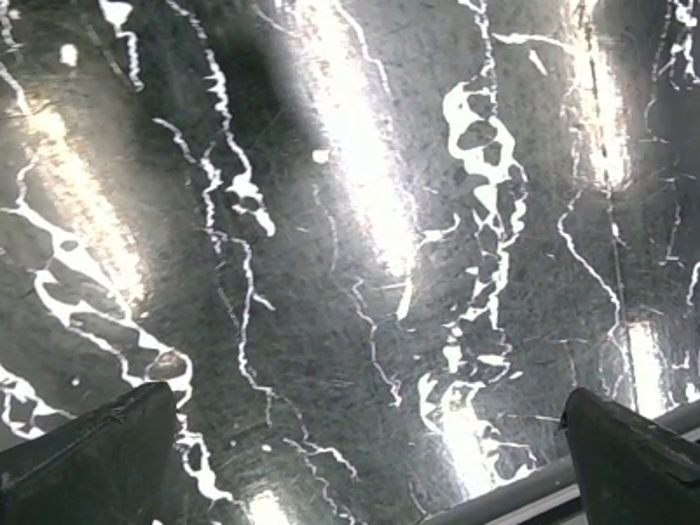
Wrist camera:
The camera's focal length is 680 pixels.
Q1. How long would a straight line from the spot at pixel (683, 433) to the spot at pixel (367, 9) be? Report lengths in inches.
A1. around 11.1in

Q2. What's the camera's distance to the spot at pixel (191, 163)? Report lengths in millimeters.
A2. around 251mm

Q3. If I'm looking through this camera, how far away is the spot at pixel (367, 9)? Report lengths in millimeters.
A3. around 244mm

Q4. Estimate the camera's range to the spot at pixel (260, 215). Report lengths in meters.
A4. around 0.263m

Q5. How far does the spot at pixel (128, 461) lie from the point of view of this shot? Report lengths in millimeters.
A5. around 116mm

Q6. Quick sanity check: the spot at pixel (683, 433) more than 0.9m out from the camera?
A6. nope

